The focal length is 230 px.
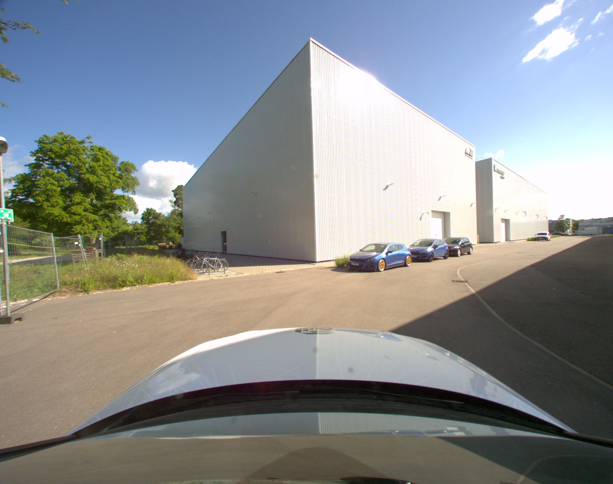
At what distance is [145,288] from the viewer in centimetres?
863

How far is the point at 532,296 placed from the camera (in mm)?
5814

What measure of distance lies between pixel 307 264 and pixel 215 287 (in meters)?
7.39

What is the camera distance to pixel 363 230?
17.8 meters

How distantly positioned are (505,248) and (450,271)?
20676 millimetres

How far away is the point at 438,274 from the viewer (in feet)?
33.7

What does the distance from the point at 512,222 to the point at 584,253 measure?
1472 inches

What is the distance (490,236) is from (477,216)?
9.22m

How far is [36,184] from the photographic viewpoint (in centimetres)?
3215

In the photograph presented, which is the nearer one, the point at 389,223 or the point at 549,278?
the point at 549,278

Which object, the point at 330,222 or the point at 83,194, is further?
the point at 83,194

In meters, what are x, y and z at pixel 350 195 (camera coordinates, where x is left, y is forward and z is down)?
(-2.97, 17.03, -3.32)

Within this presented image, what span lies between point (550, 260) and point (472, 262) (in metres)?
3.54

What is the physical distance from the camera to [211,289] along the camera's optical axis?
304 inches

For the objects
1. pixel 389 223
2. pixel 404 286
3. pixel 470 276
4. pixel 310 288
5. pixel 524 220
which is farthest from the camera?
pixel 524 220

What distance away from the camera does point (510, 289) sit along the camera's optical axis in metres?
6.79

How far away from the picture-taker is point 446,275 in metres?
9.96

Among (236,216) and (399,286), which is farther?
(236,216)

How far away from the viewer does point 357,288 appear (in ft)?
24.3

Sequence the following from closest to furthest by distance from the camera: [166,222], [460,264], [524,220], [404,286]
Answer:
[404,286], [460,264], [524,220], [166,222]

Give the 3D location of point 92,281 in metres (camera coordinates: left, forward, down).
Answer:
(7.62, 8.02, 1.40)

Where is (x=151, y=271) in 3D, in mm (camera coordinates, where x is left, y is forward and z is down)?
(6408, 9203, 1223)

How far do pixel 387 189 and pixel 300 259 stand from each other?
32.4ft
